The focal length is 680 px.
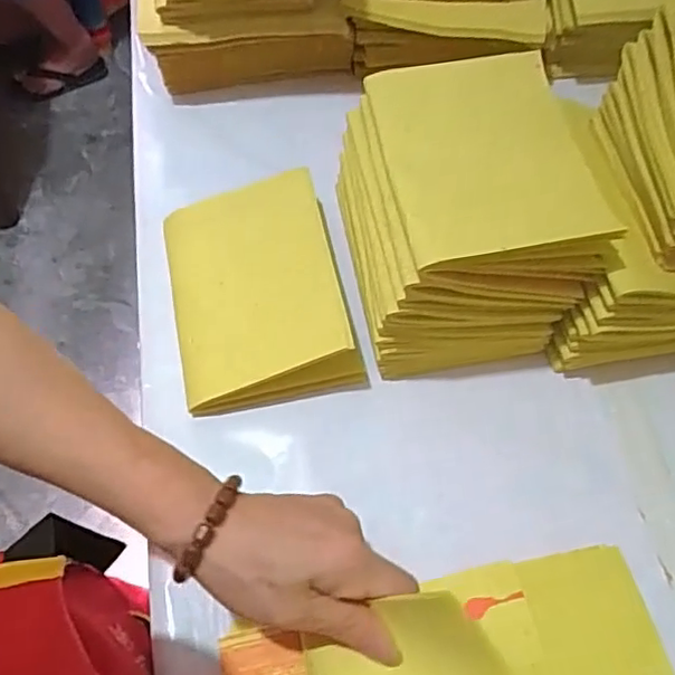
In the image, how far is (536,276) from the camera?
37.9 centimetres

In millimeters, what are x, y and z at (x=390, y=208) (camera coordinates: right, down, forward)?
(31, -76, 398)

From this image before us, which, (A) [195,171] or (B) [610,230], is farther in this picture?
(A) [195,171]

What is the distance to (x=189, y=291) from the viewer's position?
459 millimetres

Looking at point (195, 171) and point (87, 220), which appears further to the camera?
point (87, 220)

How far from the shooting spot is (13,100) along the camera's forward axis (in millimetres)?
1917

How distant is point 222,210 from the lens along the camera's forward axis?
49.0cm

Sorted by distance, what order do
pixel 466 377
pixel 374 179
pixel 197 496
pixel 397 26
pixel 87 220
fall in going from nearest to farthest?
pixel 197 496 < pixel 374 179 < pixel 466 377 < pixel 397 26 < pixel 87 220

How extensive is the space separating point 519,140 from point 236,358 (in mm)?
212

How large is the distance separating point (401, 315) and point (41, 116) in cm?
182.4

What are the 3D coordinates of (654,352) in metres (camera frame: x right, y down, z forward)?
(0.213, 0.010, 0.454)

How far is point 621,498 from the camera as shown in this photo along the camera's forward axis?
42.5 cm

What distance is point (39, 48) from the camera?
1844 mm

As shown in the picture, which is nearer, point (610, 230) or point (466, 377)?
point (610, 230)

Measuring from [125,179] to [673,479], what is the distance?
1564 mm

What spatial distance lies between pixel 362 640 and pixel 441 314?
0.19 m

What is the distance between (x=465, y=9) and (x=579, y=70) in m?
0.13

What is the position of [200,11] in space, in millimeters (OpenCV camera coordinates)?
(-104, -248, 514)

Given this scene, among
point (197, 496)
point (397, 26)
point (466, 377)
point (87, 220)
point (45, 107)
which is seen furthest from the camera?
point (45, 107)

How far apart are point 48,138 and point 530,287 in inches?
72.06

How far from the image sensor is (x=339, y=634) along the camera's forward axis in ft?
1.02

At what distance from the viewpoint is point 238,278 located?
456 mm

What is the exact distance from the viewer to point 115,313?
151.4 cm
